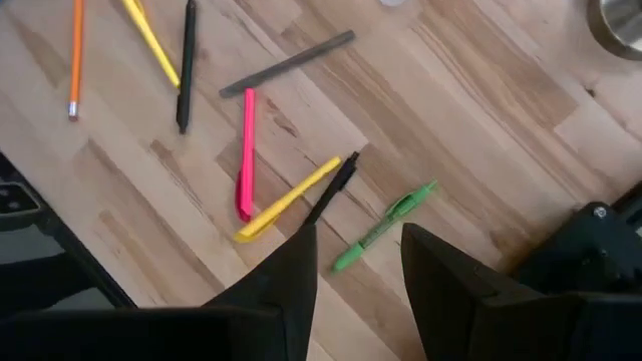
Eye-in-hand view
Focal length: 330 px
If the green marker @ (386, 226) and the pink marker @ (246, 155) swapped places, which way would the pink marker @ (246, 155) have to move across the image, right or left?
Right
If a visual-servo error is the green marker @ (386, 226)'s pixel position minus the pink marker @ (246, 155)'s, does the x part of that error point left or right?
Right
